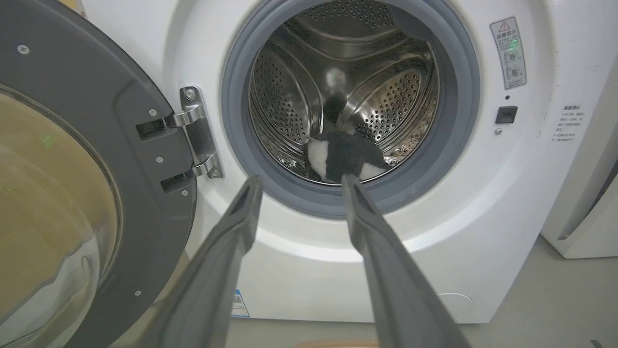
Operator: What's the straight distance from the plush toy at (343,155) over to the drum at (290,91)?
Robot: 15.0cm
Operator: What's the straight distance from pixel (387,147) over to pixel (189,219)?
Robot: 34.0cm
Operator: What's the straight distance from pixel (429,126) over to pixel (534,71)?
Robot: 13.4cm
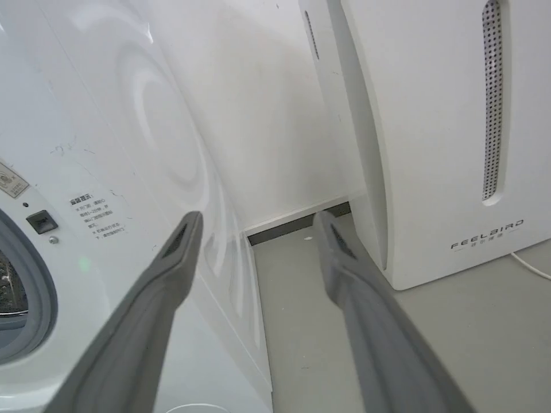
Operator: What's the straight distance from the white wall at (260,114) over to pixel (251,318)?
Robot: 50.0cm
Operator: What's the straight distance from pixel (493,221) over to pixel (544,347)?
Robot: 22.0cm
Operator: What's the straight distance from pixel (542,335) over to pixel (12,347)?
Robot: 81.2cm
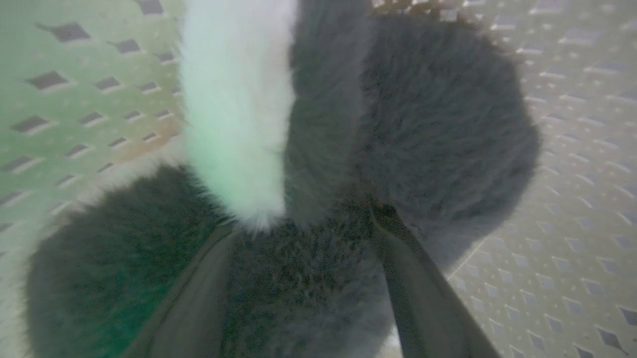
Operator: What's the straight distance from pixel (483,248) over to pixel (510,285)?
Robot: 2.6cm
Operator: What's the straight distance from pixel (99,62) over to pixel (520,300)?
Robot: 20.7cm
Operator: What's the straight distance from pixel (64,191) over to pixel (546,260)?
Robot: 22.1cm
